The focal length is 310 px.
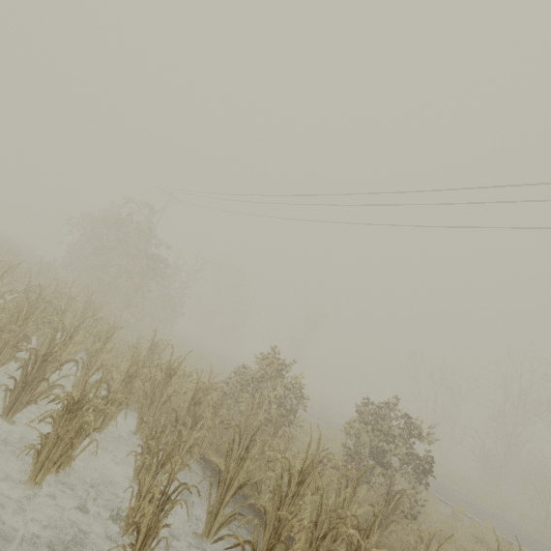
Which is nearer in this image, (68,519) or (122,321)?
(68,519)

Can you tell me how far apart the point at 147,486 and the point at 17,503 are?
1486 mm

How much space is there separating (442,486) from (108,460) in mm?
17704

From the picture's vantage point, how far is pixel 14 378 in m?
4.93

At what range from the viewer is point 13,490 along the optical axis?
3811mm

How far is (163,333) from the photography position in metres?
23.8

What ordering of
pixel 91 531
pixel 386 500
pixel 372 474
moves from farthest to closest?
pixel 372 474 → pixel 386 500 → pixel 91 531

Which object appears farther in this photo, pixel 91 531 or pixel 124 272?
pixel 124 272

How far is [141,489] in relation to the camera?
12.6ft

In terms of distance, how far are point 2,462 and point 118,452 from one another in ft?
6.25

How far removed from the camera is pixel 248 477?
644 cm

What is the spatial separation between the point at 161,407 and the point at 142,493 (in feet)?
9.16

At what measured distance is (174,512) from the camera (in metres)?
4.80

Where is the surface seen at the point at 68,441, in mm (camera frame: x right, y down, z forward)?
(-2736, 2195, 4017)

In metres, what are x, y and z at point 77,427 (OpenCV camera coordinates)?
(-2.62, 2.03, 4.04)

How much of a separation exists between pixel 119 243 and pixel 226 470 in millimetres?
17868

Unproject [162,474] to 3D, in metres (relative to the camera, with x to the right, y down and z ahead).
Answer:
(-1.47, 2.59, 3.97)

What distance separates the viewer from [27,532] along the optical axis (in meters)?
3.35

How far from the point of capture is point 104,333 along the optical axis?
6.66m

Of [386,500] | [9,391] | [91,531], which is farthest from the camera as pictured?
[386,500]

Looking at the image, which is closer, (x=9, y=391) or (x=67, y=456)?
(x=67, y=456)
